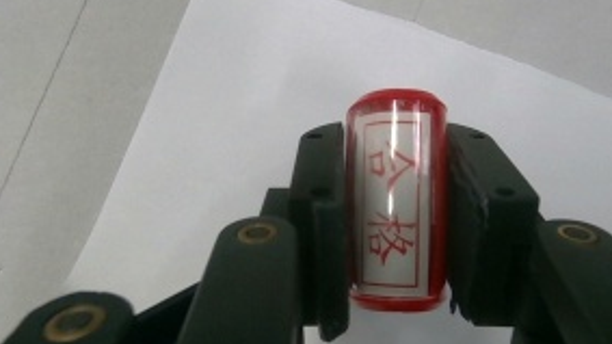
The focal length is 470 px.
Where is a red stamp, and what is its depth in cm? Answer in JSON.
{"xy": [394, 208], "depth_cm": 10.1}
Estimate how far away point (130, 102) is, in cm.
13.4
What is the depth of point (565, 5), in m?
0.137
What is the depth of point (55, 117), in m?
0.134
